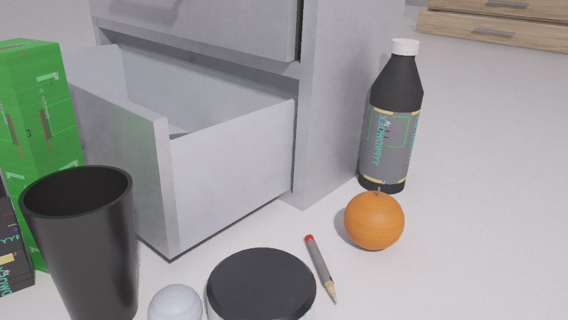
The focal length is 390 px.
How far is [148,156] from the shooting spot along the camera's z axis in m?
0.30

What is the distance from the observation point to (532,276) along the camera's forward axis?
1.207 ft

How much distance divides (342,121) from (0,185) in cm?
37.2

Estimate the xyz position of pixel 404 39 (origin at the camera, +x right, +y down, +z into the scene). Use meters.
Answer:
(0.135, -0.135, 0.438)

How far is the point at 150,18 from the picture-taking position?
1.633 ft

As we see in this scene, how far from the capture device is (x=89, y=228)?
0.24m

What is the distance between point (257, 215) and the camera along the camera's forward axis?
1.435 feet

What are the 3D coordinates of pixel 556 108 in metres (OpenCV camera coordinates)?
(0.573, -0.107, 0.822)

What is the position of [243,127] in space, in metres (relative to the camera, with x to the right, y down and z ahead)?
(-0.038, -0.030, 0.363)

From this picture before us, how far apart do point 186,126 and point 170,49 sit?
8.70 inches

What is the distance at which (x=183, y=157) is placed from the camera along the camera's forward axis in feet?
1.05

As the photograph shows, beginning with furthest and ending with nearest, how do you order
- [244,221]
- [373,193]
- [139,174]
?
[244,221], [373,193], [139,174]

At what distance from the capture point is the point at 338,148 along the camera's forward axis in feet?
1.53

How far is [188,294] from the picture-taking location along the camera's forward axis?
0.28 metres

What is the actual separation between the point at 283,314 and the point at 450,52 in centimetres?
128.0

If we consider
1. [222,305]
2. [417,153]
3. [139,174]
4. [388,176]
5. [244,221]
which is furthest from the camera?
[417,153]

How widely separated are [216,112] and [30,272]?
284 millimetres

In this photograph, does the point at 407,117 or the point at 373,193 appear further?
the point at 407,117

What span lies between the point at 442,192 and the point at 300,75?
9.88 inches

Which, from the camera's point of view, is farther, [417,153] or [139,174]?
[417,153]

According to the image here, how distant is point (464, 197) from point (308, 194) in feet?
0.67

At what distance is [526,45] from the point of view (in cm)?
141.8

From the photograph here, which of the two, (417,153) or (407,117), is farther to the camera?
(417,153)
